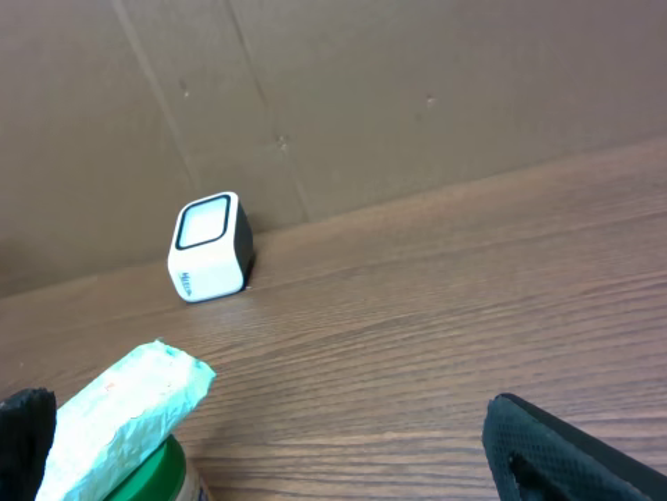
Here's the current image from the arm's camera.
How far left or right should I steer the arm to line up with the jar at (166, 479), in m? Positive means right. -0.055
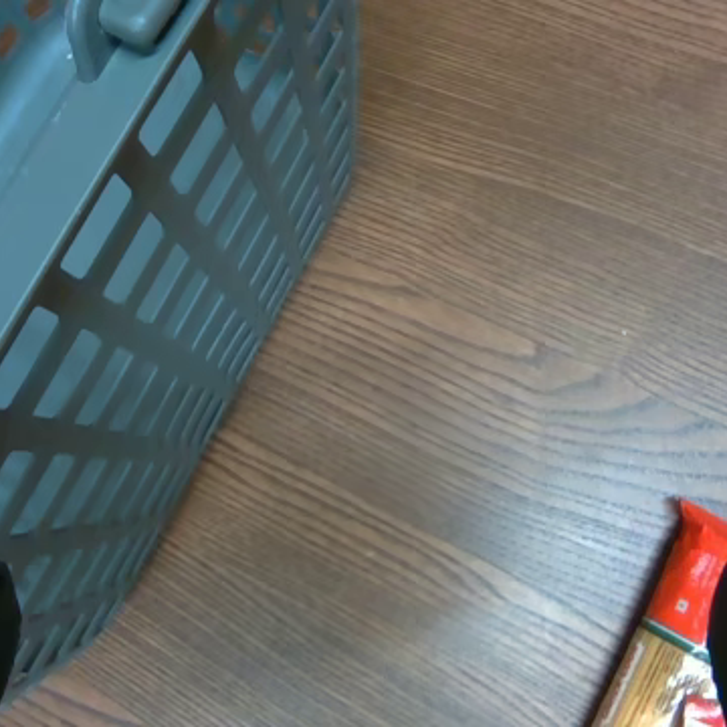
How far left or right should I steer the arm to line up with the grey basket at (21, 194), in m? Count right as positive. -0.059
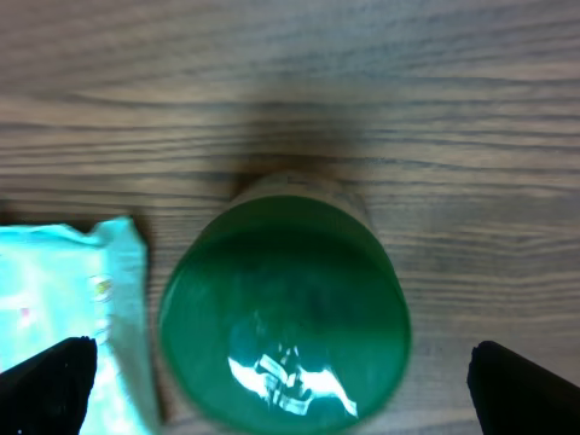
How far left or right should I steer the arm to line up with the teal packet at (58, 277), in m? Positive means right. -0.096
